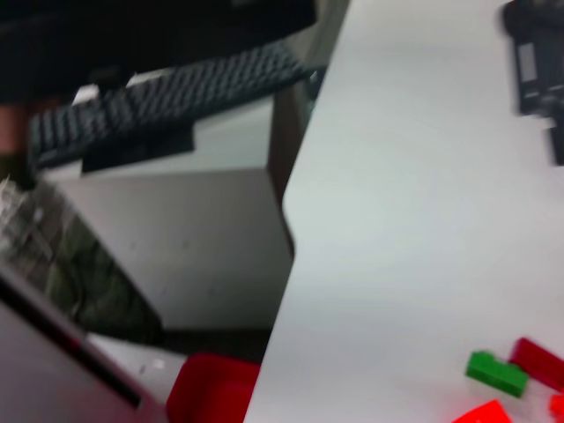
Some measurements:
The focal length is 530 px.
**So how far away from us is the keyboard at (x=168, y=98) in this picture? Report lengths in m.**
0.803

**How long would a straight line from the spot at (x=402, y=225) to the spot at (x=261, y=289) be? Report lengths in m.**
0.658

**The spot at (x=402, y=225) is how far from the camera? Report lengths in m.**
0.378

